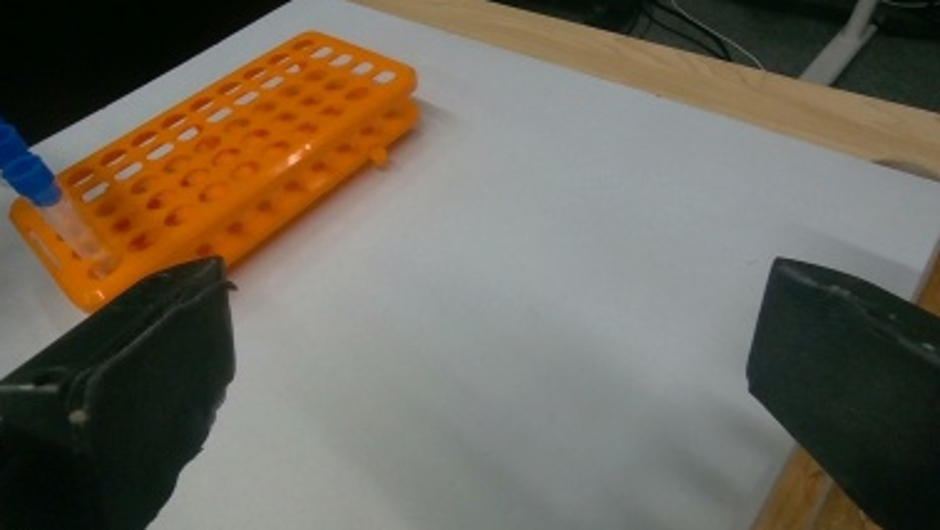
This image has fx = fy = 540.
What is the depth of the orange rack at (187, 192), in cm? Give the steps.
Real size ≈ 23.9 cm
Opposite edges: (53, 272), (405, 66)
Size in pixels = sqrt((405 - 53)^2 + (272 - 66)^2) = 408 px
Distance from the camera = focal length * real size / size in pixels = 540 * 23.9 / 408 = 31.6 cm
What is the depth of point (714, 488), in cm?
21.4
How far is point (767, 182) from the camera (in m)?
0.32
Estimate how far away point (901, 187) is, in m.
0.30
